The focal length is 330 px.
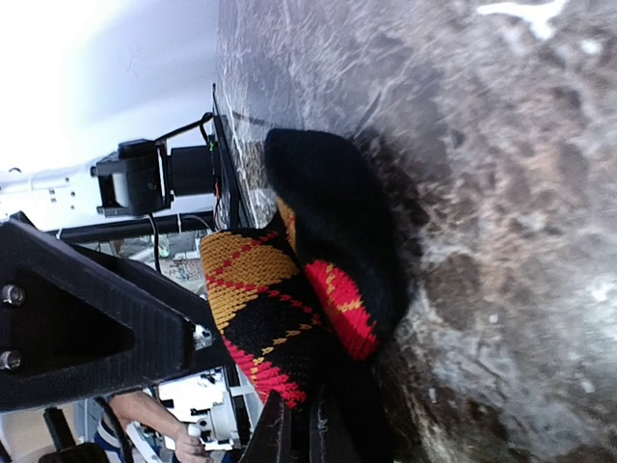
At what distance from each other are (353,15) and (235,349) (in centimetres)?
10.1

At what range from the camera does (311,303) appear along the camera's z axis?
0.092m

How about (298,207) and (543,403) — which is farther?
(298,207)

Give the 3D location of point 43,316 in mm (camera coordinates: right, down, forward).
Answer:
(-84, 28, 84)

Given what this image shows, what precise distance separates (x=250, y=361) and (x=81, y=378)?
5.2 centimetres

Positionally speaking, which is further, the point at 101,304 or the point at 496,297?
the point at 101,304

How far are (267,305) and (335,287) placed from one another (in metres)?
0.020

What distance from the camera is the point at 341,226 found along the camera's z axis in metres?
0.077

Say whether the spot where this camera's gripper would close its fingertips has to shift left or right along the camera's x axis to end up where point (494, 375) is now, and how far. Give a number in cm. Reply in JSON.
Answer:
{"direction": "right", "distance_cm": 3.5}

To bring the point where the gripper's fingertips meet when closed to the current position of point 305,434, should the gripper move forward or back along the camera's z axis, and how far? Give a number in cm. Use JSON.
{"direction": "back", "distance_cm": 1.9}

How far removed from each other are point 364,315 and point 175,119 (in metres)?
0.573

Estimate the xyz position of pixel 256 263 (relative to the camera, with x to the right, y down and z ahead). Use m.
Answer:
(-0.013, 0.009, 0.098)

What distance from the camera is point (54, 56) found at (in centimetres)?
38.9

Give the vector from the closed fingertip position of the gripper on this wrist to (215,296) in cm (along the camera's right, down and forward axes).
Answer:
(-2.6, -3.2, 0.5)

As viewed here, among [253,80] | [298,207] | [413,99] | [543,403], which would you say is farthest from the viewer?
[253,80]

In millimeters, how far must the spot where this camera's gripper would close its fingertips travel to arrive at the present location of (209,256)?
54

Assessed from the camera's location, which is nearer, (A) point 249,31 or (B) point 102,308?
(B) point 102,308

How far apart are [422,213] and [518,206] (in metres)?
0.024

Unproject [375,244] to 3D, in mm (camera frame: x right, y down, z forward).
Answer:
(18, 3, 75)

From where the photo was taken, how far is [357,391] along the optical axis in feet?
0.276

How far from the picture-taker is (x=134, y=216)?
34.0cm

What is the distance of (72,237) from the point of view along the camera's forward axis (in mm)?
497

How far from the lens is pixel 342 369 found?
0.280ft

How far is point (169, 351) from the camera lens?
7.9 centimetres

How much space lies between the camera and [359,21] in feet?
0.252

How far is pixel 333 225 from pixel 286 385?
0.139 feet

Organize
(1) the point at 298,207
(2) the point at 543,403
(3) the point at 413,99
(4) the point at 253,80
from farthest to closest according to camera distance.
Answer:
(4) the point at 253,80 → (1) the point at 298,207 → (3) the point at 413,99 → (2) the point at 543,403
